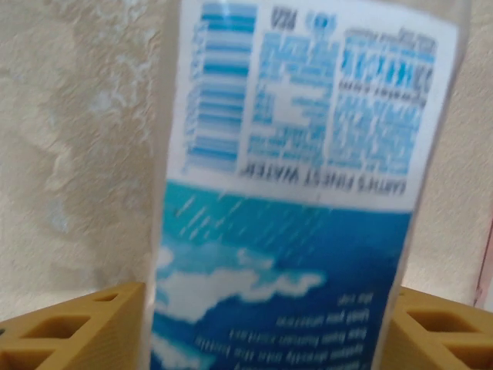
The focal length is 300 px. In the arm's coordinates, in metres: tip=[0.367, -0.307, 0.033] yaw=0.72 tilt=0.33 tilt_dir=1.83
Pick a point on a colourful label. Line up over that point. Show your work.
Colourful label: at (309, 100)
Spot straight below the gripper: (240, 274)
Error right in the picture ≈ 0.005 m
Error up in the picture ≈ 0.054 m
Picture right, in the arm's axes = (cos(yaw), sin(yaw)) = (cos(0.72), sin(0.72)) = (0.752, 0.659)
Picture up, in the arm's axes = (-sin(yaw), cos(yaw)) = (-0.659, 0.752)
Move = error right · picture right + error up · picture up = 0.005 · (0.752, 0.659) + 0.054 · (-0.659, 0.752) = (-0.032, 0.044) m
Target = tip + move = (0.367, -0.307) + (-0.032, 0.044) = (0.335, -0.263) m
Length of the move = √((-0.032)² + 0.044²) = 0.054 m
Lined up before moving (within 0.02 m)? 0.054 ≥ 0.02, so no
